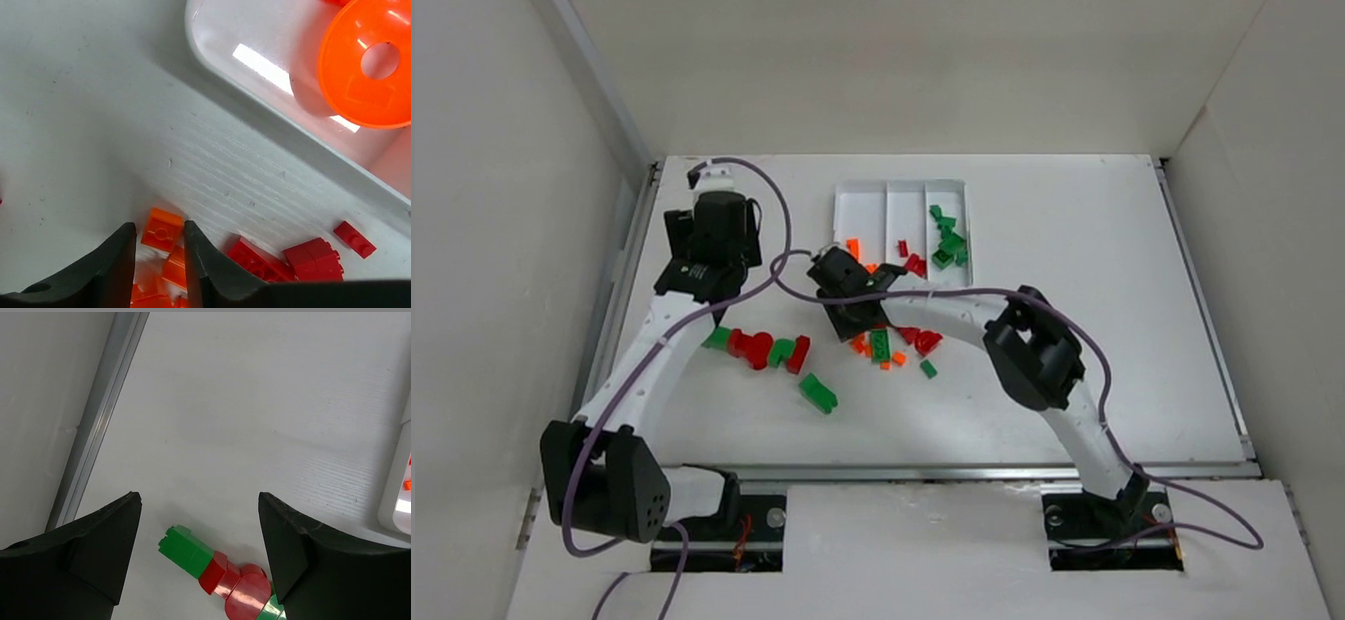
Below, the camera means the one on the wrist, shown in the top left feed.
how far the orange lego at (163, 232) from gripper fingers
0.005 meters.

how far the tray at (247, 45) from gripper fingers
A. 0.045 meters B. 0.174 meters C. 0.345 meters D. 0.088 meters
D

